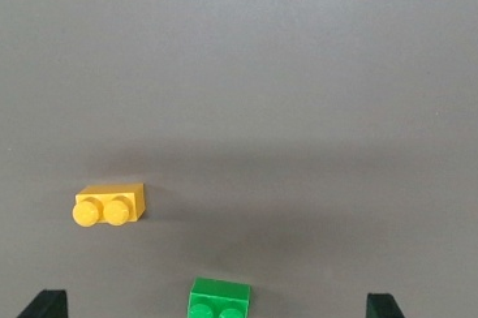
### How long is the yellow block please?
A. 4.5 cm
B. 6.9 cm
C. 10.6 cm
B

### Estimate the distance from the camera to the yellow block.
A. 50.3 cm
B. 25.0 cm
A

